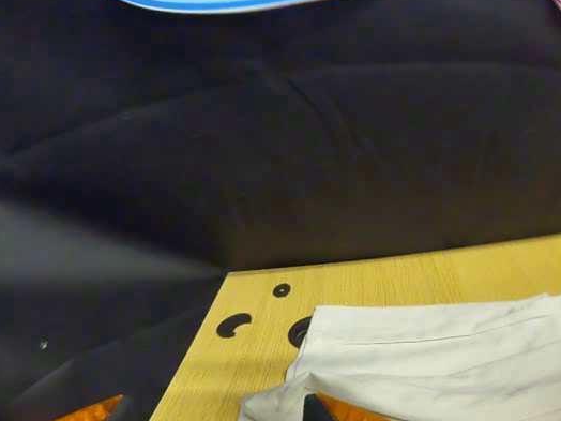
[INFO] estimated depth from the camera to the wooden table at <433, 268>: 40.3 cm.
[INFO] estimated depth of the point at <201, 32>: 25.2 cm.
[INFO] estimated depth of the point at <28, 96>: 28.0 cm.
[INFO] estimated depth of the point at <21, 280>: 36.5 cm.
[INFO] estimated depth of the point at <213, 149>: 33.5 cm.
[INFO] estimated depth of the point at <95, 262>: 41.2 cm.
